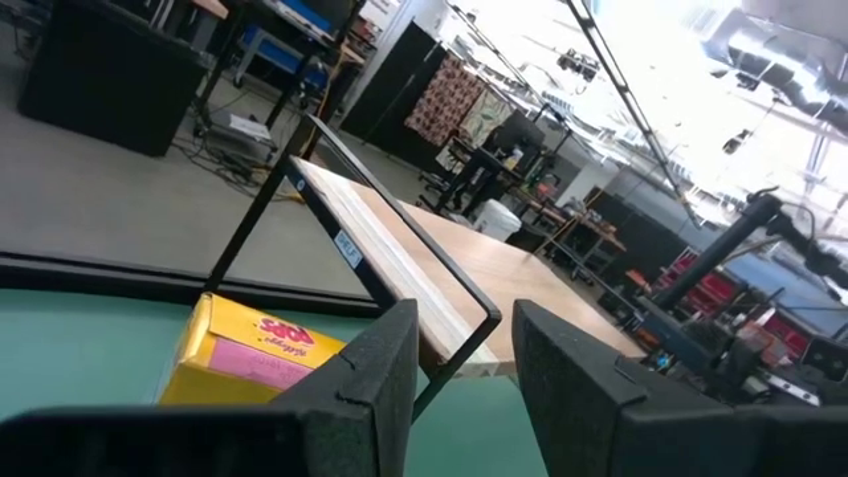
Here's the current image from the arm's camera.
What's the sideways correction so the jaws line up with the box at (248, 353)? I need it in centimetres.
Answer: left 7.8 cm
Where does the box lie vertically with respect to the gripper's line of approach, according to the wrist camera? I need it in centimetres.
Answer: down 3.9 cm
